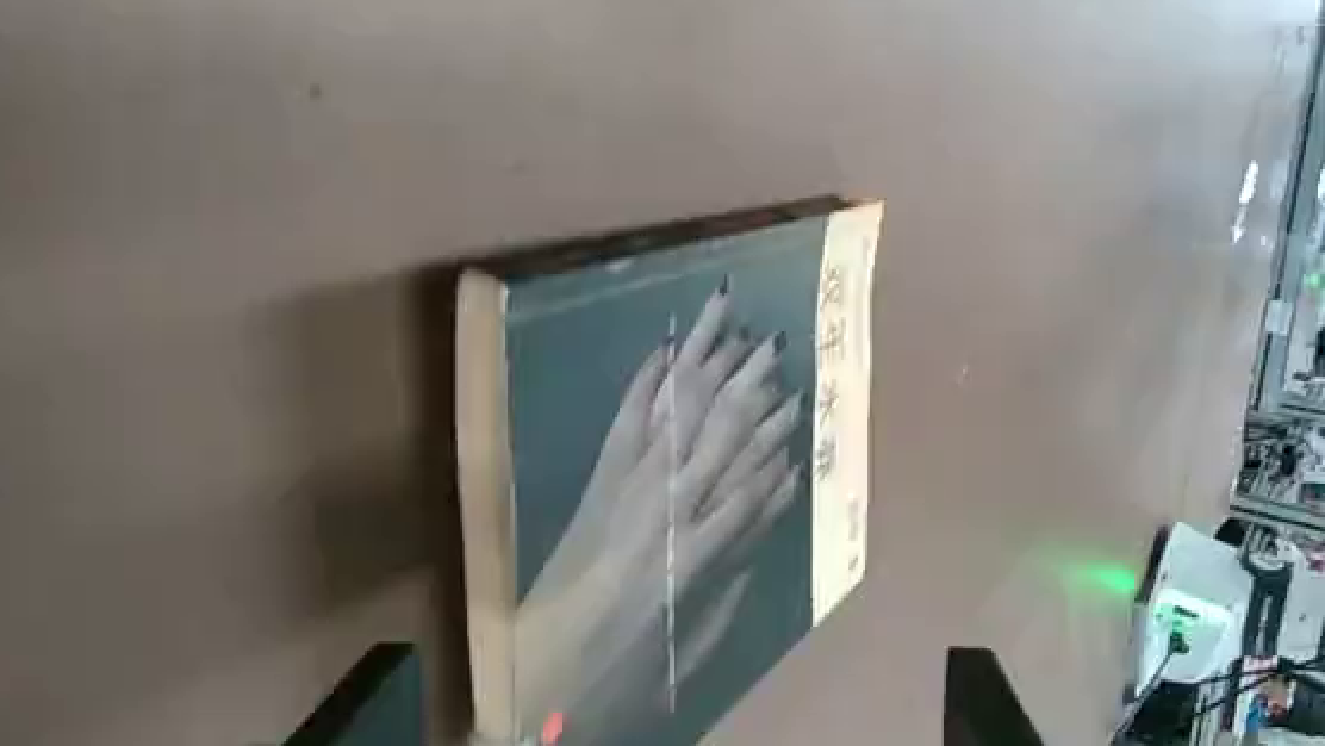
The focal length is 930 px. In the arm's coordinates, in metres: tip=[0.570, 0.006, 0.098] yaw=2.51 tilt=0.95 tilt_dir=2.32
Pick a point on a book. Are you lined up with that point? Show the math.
Book: pixel (663, 520)
Where the gripper would land if it went straight down: (351, 511)
Gap right in the picture ≈ 0.075 m
Gap up in the picture ≈ -0.023 m
Picture right, in the arm's axes = (cos(yaw), sin(yaw)) = (cos(2.51), sin(2.51)) = (-0.807, 0.590)
Picture up, in the arm's axes = (-sin(yaw), cos(yaw)) = (-0.590, -0.807)
Move = gap right * picture right + gap up * picture up = 0.075 * (-0.807, 0.590) + (-0.023) * (-0.590, -0.807) = (-0.047, 0.063) m
Goal = tip + move = (0.570, 0.006) + (-0.047, 0.063) = (0.523, 0.069) m
Distance to move = sqrt((-0.047)^2 + 0.063^2) = 0.079 m
Lined up (within 0.02 m)? 0.079 >= 0.02, so no
